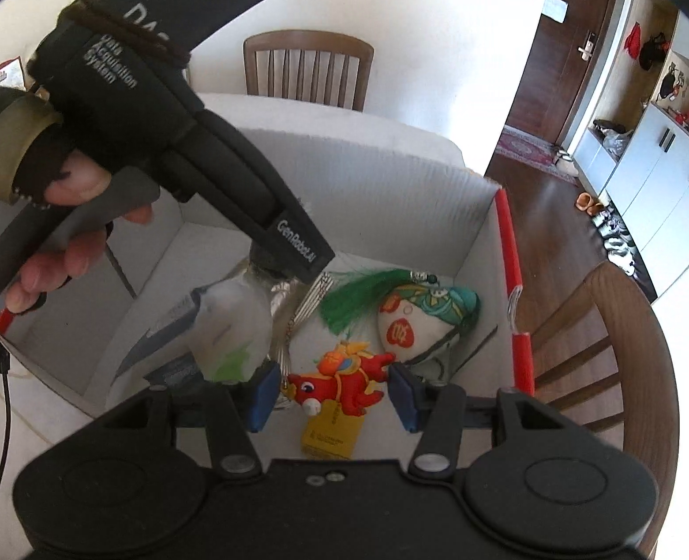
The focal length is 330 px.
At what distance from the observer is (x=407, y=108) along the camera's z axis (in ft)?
3.627

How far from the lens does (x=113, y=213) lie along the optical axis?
97 millimetres

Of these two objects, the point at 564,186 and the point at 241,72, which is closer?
the point at 241,72

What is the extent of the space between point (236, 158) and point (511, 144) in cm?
268.7

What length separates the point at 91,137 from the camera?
2.46 inches

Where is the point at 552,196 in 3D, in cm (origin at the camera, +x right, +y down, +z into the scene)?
(143.2, -58.6, 189.0)

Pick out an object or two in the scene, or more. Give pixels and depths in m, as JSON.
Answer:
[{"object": "red dragon charm", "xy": [343, 380], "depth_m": 0.134}]

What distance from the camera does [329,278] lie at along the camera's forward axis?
25.7cm

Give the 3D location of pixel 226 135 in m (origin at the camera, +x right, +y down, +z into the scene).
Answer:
(-0.033, -0.041, 0.083)

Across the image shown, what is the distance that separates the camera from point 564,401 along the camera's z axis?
385 millimetres

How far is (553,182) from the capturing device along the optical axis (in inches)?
79.74

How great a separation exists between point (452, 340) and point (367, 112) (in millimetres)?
1166

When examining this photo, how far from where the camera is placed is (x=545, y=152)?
2248mm

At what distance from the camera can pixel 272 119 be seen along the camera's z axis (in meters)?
0.460

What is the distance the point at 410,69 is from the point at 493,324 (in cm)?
112.6

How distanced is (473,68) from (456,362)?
1.127m

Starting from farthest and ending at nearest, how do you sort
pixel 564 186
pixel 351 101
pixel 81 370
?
1. pixel 564 186
2. pixel 351 101
3. pixel 81 370

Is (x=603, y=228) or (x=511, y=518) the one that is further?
(x=603, y=228)
